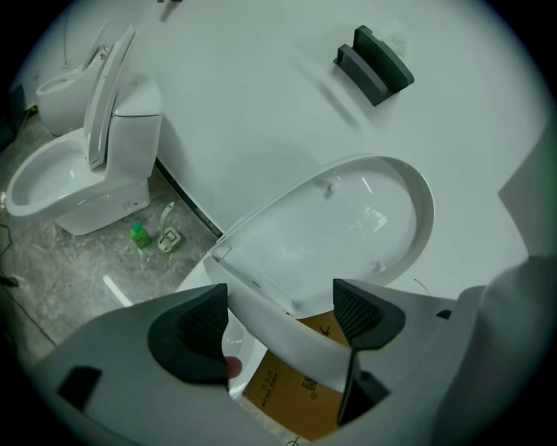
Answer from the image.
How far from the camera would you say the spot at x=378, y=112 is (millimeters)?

roughly 237 millimeters

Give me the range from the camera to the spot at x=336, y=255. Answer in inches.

roughly 12.3 inches

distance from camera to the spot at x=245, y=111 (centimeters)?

roughly 35.5 centimeters

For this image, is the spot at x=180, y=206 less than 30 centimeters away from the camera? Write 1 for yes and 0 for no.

0

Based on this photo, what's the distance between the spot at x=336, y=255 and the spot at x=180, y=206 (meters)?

roughly 0.933 meters

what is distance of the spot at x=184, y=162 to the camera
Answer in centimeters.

roughly 58.5 centimeters

